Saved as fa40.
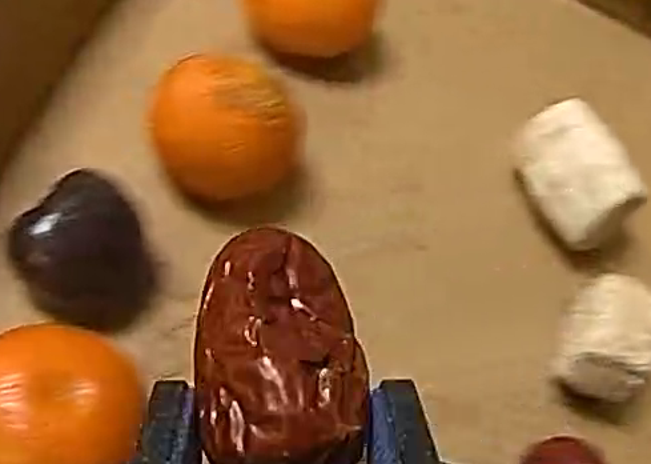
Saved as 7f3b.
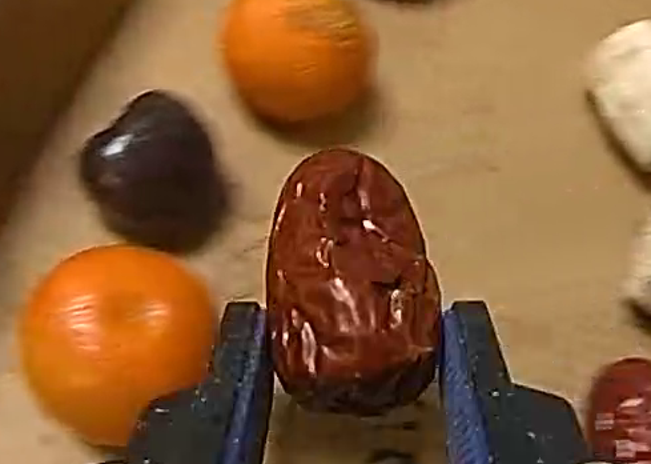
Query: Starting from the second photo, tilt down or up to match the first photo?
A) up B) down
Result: A) up
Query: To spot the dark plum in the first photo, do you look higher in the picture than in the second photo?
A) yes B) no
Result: B) no
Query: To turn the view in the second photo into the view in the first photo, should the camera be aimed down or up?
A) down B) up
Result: B) up
